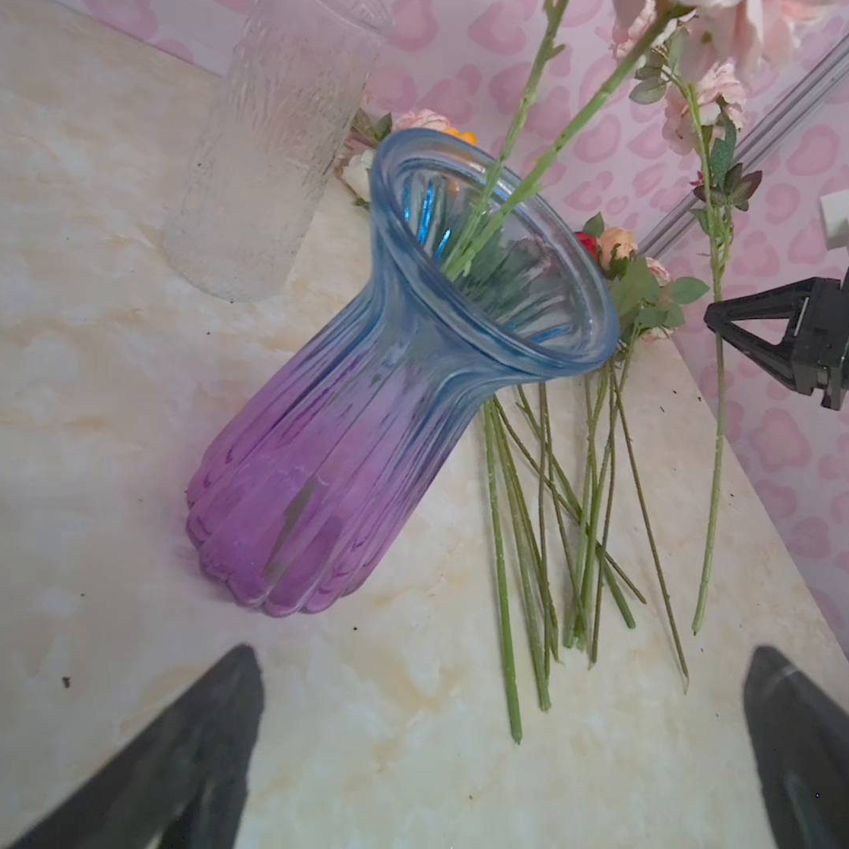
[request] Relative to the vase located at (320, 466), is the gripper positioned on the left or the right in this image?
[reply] right
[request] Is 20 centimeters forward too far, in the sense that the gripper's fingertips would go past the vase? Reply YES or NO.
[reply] YES
